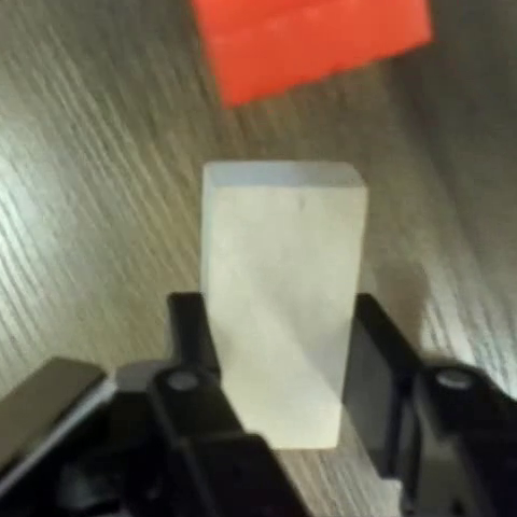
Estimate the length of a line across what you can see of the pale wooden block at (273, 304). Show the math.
Actual size ≈ 2.9 cm
Endpoints: (206, 303), (354, 306)
Size in pixels = √((354 − 206)² + (306 − 303)²) = 148 px
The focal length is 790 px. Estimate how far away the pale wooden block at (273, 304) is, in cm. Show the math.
Distance from the camera = focal length × actual size / size in pixels = 790 × 2.9 / 148 = 15.5 cm
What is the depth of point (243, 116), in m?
0.202
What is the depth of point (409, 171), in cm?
21.1
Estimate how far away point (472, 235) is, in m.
0.220
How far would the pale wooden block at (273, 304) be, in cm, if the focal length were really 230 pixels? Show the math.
Distance from the camera = focal length × actual size / size in pixels = 230 × 2.9 / 148 = 4.5 cm
